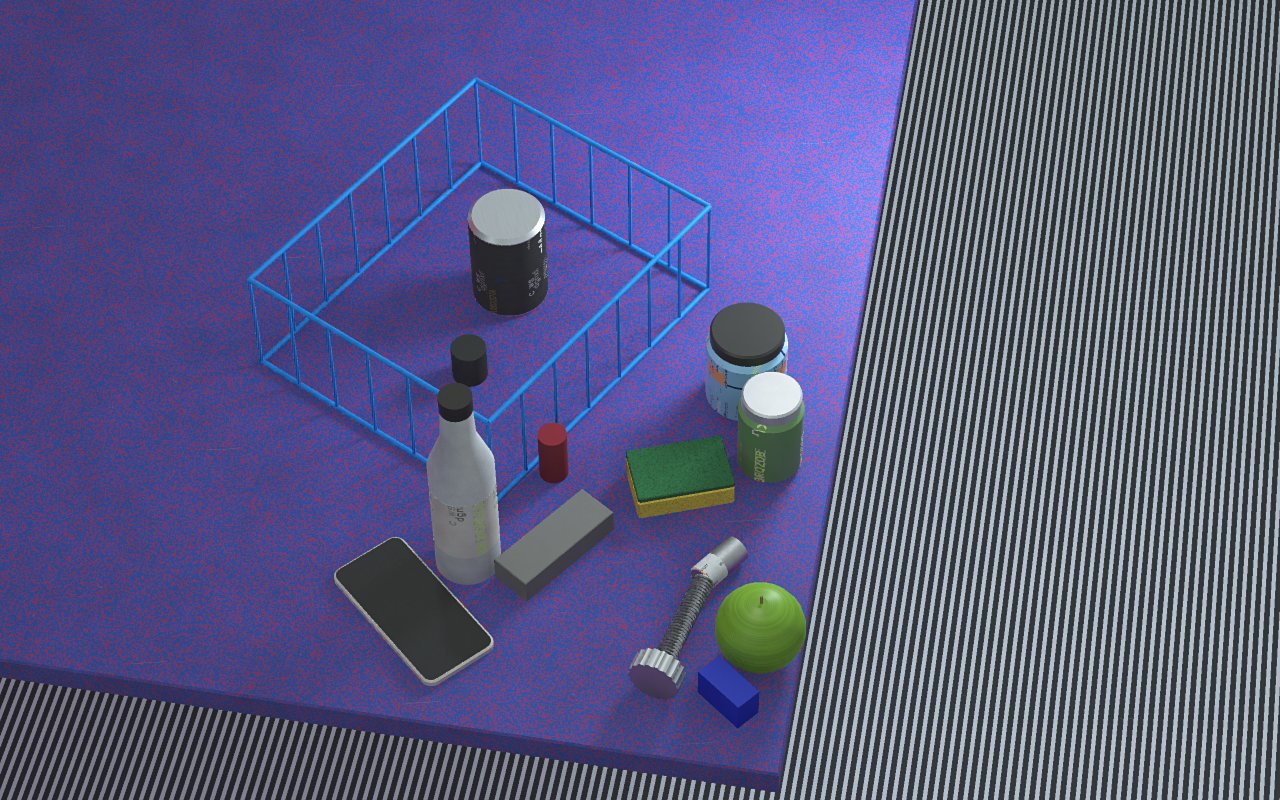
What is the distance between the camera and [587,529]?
2.747 metres

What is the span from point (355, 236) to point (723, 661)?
0.599m

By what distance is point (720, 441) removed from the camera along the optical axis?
9.216ft

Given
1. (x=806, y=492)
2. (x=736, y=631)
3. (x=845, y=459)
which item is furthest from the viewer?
(x=845, y=459)

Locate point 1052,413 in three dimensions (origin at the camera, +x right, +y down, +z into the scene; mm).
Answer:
(526, 17, 3856)

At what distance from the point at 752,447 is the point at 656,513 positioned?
108 millimetres

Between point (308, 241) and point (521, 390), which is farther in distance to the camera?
point (308, 241)

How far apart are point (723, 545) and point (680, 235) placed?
31.1 cm

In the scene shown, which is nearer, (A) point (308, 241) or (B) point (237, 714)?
(A) point (308, 241)

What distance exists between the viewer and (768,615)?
8.625 ft

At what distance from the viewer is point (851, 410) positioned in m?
3.862

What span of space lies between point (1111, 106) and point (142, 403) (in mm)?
1792

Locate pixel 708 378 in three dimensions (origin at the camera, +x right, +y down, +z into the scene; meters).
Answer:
(0.064, -0.020, 2.846)

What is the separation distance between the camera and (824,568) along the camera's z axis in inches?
145.71

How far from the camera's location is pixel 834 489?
3780 millimetres

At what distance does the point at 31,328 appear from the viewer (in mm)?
2945

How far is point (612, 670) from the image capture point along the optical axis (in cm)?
268.1
